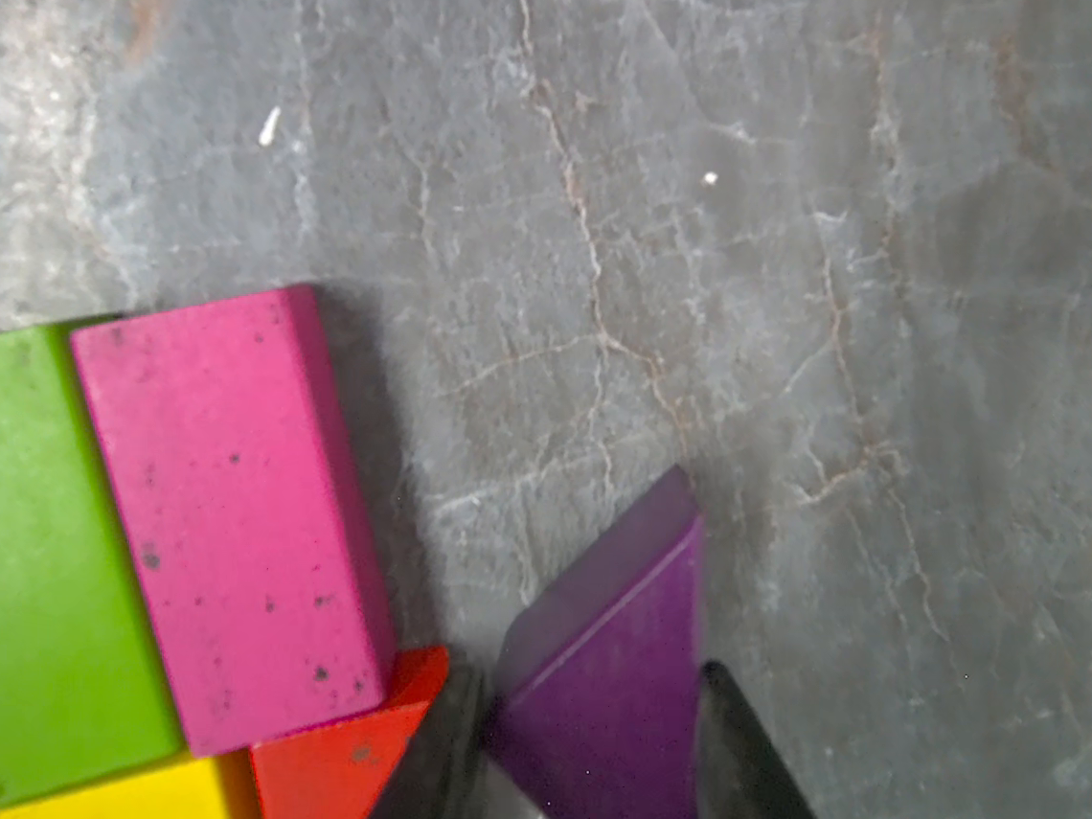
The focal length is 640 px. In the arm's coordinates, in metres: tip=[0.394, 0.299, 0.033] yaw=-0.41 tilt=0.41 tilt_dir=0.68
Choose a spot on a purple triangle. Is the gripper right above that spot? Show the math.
Purple triangle: pixel (610, 713)
Spot straight below the gripper: (589, 695)
Error right in the picture ~ 0.001 m
Error up in the picture ~ 0.005 m (measured parallel to the ground, though from here the point appears below the landing spot)
Picture right, in the arm's axes = (cos(yaw), sin(yaw)) = (cos(-0.41), sin(-0.41)) = (0.917, -0.399)
Picture up, in the arm's axes = (-sin(yaw), cos(yaw)) = (0.399, 0.917)
Move = error right * picture right + error up * picture up = 0.001 * (0.917, -0.399) + 0.005 * (0.399, 0.917) = (0.003, 0.004) m
New position = tip + move = (0.394, 0.299) + (0.003, 0.004) = (0.397, 0.303) m
Distance to move = sqrt(0.003**2 + 0.004**2) = 0.005 m
Lined up (within 0.02 m)? 0.005 < 0.02, so yes
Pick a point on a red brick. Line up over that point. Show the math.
Red brick: pixel (341, 762)
Spot straight below the gripper: (589, 695)
Error right in the picture ~ -0.037 m
Error up in the picture ~ -0.013 m
Picture right, in the arm's axes = (cos(yaw), sin(yaw)) = (cos(-0.41), sin(-0.41)) = (0.917, -0.399)
Picture up, in the arm's axes = (-sin(yaw), cos(yaw)) = (0.399, 0.917)
Move = error right * picture right + error up * picture up = -0.037 * (0.917, -0.399) + (-0.013) * (0.399, 0.917) = (-0.039, 0.003) m
New position = tip + move = (0.394, 0.299) + (-0.039, 0.003) = (0.355, 0.302) m
Distance to move = sqrt((-0.039)**2 + 0.003**2) = 0.039 m
Lined up before moving (within 0.02 m)? 0.039 >= 0.02, so no
